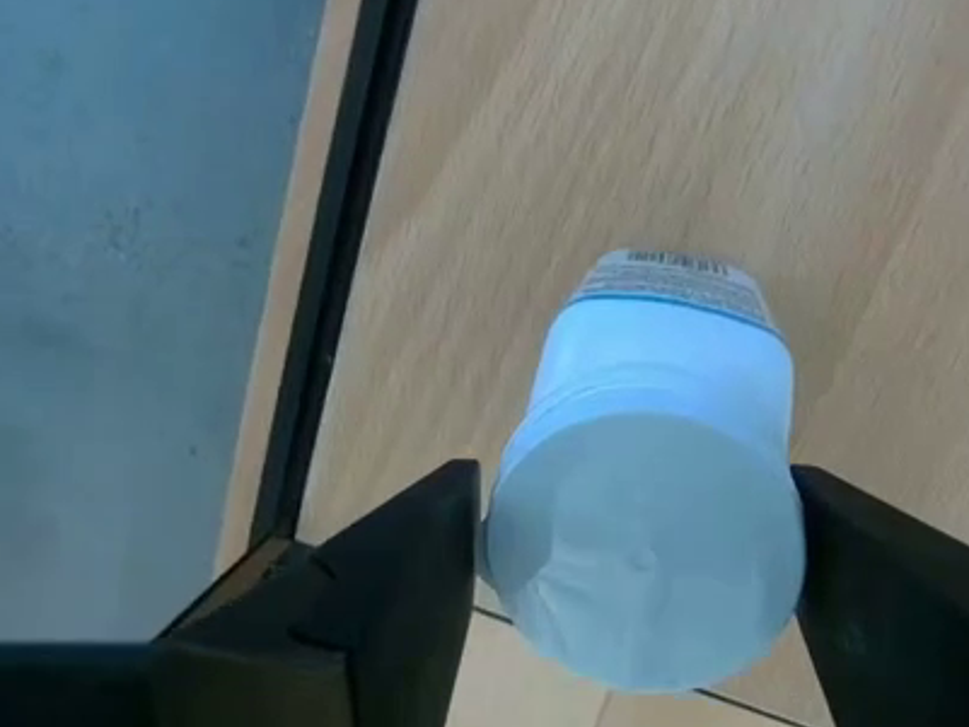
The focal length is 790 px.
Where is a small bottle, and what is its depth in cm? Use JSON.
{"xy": [646, 534], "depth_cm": 8.4}
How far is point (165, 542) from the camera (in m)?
1.115
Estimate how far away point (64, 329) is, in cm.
105.0
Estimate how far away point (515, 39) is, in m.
0.162
